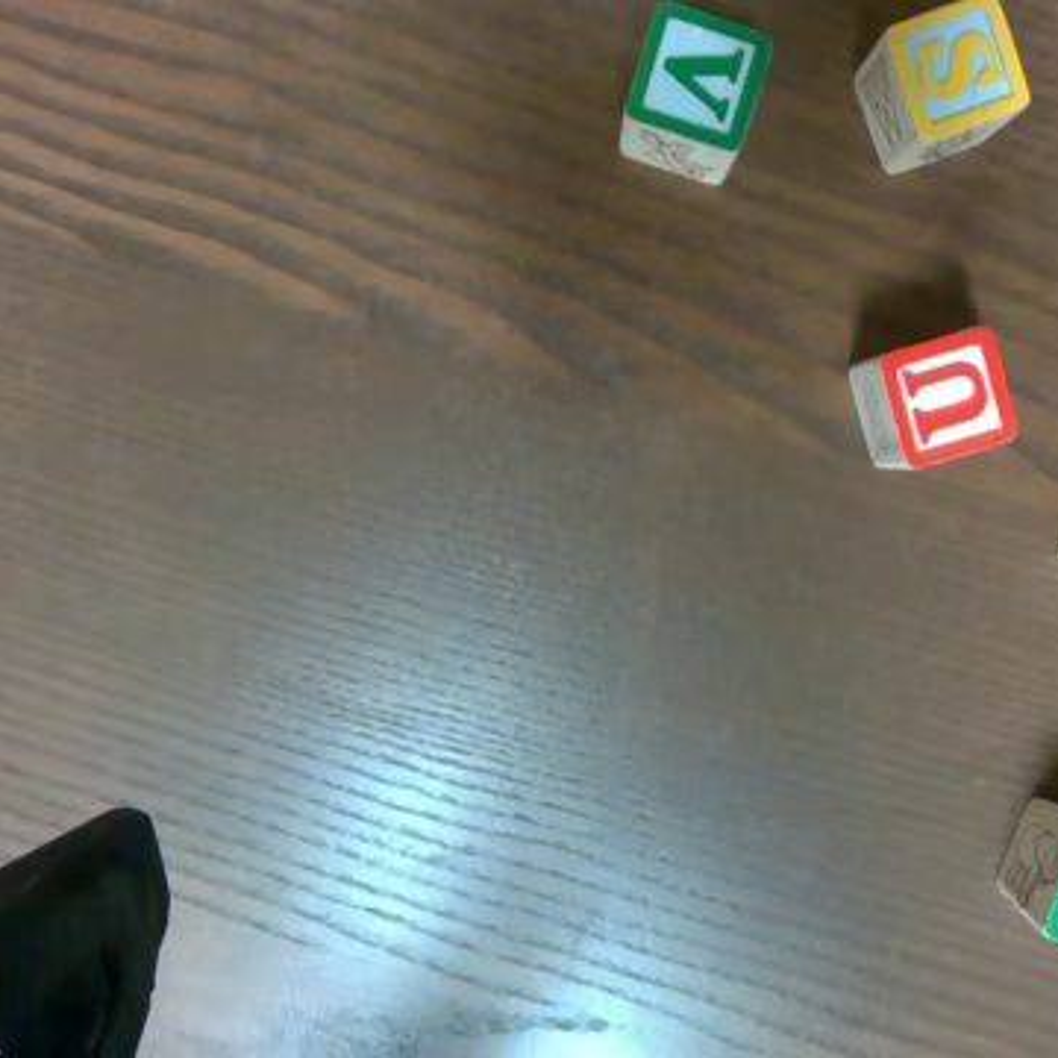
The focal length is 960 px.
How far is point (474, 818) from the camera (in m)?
0.277
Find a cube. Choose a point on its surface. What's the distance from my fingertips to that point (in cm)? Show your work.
Where the fingertips would meet: at (606, 869), depth ≈ 9.5 cm
Cube: at (689, 113), depth ≈ 23.3 cm
Ahead = object depth − fingertip depth = 23.3 − 9.5 = 13.8 cm
Right of the fingertips ≈ 1.9 cm
Down from the fingertips ≈ -13.6 cm
Straight-line distance = √(ahead² + right² + down²) = √(13.8² + 1.9² + (-13.6)²) = 19.5 cm
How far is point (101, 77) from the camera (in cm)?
25.7
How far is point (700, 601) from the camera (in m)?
0.274
